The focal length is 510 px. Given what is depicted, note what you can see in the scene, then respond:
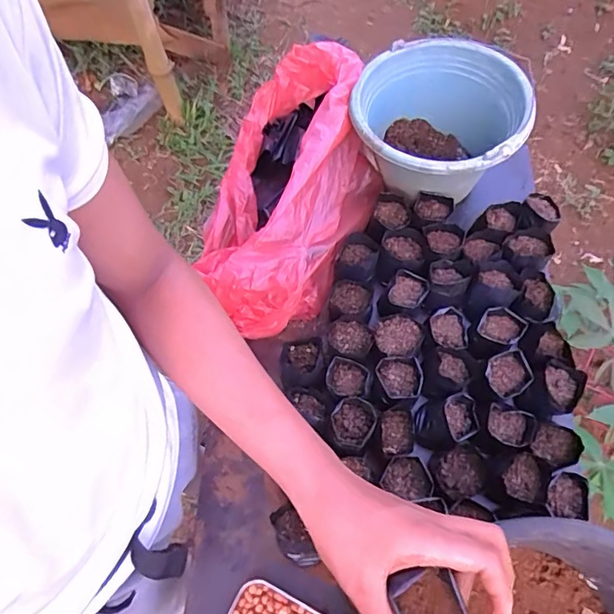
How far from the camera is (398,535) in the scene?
32.7 centimetres

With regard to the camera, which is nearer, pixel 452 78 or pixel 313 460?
pixel 313 460

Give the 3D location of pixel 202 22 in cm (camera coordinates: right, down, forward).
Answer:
(-42.9, -117.1, 210.6)

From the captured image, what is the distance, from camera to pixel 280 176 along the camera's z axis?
860mm

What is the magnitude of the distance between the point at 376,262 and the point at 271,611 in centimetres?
46.7

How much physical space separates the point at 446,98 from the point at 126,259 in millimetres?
662

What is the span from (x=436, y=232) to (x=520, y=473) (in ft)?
1.137

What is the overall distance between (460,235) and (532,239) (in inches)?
4.08

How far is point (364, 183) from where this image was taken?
2.652 ft

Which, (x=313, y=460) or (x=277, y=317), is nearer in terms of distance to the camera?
(x=313, y=460)

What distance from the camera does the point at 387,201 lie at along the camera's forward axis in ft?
2.597

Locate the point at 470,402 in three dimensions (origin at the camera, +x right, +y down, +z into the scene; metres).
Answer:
(0.214, 0.125, 0.669)

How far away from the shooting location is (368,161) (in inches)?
31.60

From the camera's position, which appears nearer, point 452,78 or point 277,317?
point 277,317

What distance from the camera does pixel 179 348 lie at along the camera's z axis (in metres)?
0.409

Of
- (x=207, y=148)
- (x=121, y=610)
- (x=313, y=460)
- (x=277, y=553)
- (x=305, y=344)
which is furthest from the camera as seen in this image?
(x=207, y=148)

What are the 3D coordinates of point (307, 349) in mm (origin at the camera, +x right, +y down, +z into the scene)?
(0, 59, 699)

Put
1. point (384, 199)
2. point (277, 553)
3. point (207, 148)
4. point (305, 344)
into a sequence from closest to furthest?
point (277, 553) < point (305, 344) < point (384, 199) < point (207, 148)

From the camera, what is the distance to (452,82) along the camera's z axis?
82.3 cm

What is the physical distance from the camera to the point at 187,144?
179.4 cm

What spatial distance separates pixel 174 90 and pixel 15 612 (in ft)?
5.853

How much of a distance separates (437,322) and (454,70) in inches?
16.09

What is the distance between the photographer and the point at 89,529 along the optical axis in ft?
1.118
